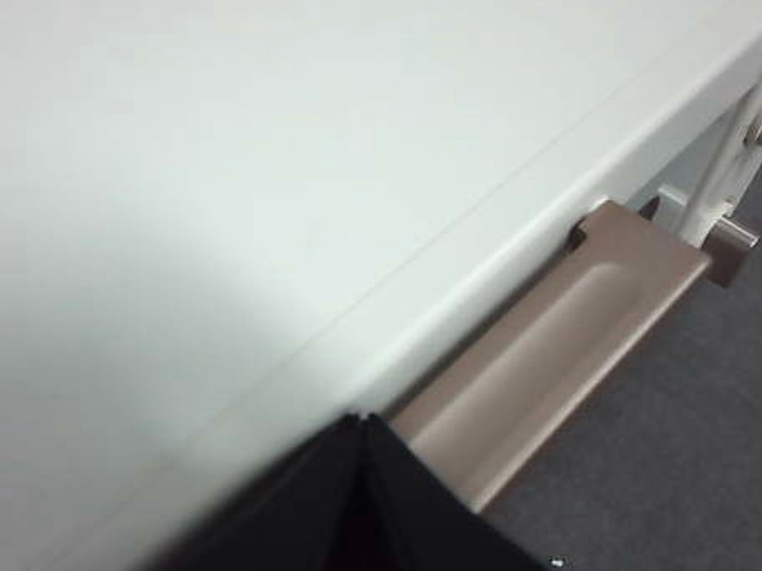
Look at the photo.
how far is the beige handle off the gripper line vertically in the hand cam
Up: 7 mm
How far is the beige handle laterally from where the fingertips are?
A: left: 36 mm
B: right: 36 mm
B
Along the gripper's pointing direction, how far is the fingertip plane from the beige handle?
A: 12 mm
B: 7 mm
C: 32 mm
D: 20 mm
C
